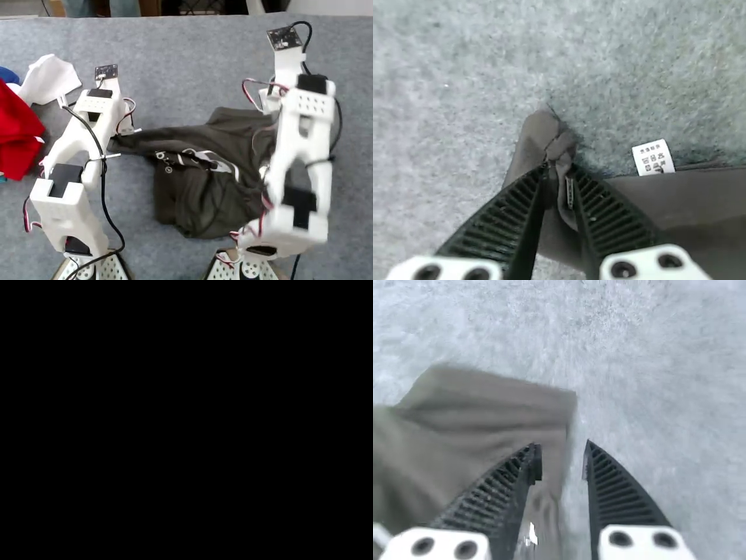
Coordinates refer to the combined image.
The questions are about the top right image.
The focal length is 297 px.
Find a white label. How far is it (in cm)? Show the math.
Location: (654, 157)
Edge pixels: (635, 164), (671, 154)
Apparent size = √((671 - 635)² + (164 - 154)²) = 37 px
Physical size ≈ 1.6 cm
Depth = focal length · physical size / apparent size = 297 · 1.6 / 37 = 12.8 cm
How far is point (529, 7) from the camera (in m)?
0.11
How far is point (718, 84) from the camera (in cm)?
11.8
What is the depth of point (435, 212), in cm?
13.4
